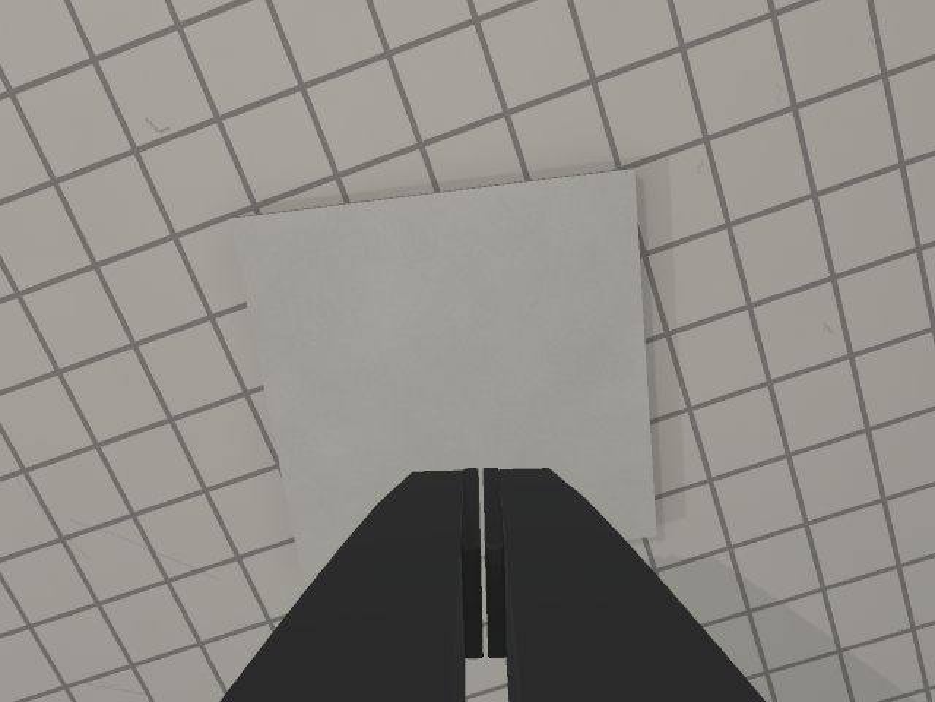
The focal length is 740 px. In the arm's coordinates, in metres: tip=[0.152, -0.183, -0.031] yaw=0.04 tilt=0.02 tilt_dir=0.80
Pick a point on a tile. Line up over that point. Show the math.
Tile: at (453, 345)
Spot straight below the gripper: (475, 395)
Error right in the image ≈ -0.005 m
Error up in the image ≈ 0.012 m
Image right, in the arm's axes = (cos(yaw), sin(yaw)) = (cos(0.04), sin(0.04)) = (0.999, 0.040)
Image up, in the arm's axes = (-sin(yaw), cos(yaw)) = (-0.040, 0.999)
Move = error right * image right + error up * image up = -0.005 * (0.999, 0.040) + 0.012 * (-0.040, 0.999) = (-0.005, 0.012) m
New position = tip + move = (0.152, -0.183) + (-0.005, 0.012) = (0.147, -0.171) m
Distance to move = sqrt((-0.005)^2 + 0.012^2) = 0.013 m
Already lined up (within 0.02 m)? 0.013 < 0.02, so yes
